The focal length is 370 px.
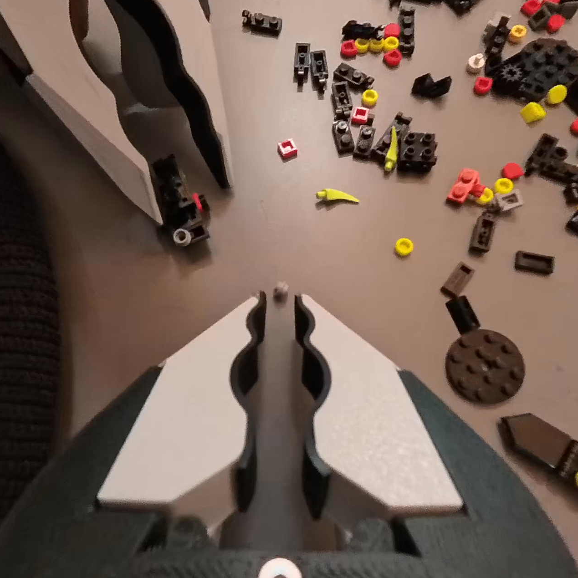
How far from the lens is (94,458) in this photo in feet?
0.22

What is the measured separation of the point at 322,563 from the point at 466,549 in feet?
0.08

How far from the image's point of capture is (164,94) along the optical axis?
0.19 meters

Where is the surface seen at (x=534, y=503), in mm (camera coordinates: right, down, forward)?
(43, 37, 61)

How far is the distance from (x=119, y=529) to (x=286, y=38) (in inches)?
9.63

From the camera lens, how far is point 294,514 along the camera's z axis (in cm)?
14.1

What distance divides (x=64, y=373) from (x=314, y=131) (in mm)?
171

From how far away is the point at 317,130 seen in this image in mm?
202

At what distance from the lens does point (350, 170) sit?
0.19 m

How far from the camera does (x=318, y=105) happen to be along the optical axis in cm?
20.7

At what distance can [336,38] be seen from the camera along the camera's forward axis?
22.2 centimetres

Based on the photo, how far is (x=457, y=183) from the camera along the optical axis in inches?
7.26

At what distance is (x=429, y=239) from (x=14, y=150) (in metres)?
0.22

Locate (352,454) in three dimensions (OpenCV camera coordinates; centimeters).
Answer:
(1.3, 3.3, 6.9)

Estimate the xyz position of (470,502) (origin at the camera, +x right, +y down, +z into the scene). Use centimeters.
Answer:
(3.2, 3.7, 6.1)

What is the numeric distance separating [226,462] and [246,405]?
9.0cm

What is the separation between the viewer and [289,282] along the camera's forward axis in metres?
0.17
